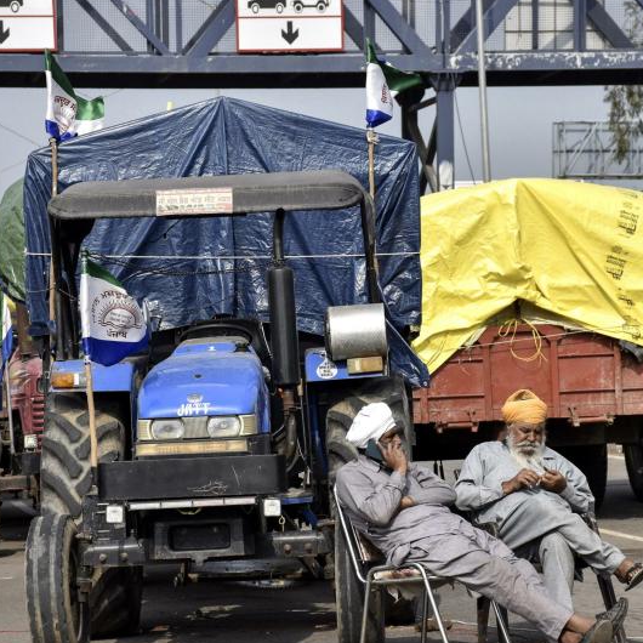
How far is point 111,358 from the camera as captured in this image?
10434 millimetres

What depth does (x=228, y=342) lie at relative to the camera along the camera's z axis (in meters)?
11.3

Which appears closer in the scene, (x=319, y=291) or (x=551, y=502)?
(x=551, y=502)

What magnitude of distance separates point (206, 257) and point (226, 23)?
18.6 metres

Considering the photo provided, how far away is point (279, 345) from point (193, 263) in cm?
342

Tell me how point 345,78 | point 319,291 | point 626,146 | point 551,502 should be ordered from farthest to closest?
point 626,146 > point 345,78 > point 319,291 > point 551,502

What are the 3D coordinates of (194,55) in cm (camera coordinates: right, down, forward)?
(-208, -437, 3068)

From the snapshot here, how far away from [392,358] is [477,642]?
296 cm

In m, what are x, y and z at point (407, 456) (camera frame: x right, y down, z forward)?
(0.48, 0.77, 10.55)

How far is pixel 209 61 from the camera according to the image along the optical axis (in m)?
30.7

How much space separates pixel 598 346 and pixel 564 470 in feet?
22.3

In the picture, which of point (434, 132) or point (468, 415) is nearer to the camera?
point (468, 415)

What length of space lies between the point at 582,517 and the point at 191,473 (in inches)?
86.2

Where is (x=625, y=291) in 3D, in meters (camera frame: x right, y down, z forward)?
(2.82, -0.28, 17.30)

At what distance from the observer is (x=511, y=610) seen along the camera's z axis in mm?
9390

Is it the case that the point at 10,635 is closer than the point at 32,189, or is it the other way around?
the point at 10,635

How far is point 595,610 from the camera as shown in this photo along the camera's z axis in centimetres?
1176

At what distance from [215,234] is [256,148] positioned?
2.97ft

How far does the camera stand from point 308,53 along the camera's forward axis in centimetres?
3039

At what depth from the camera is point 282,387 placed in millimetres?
10083

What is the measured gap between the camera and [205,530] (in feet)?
32.7

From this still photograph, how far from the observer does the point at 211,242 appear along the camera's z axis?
1342 cm

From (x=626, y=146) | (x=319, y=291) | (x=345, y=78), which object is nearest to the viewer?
(x=319, y=291)
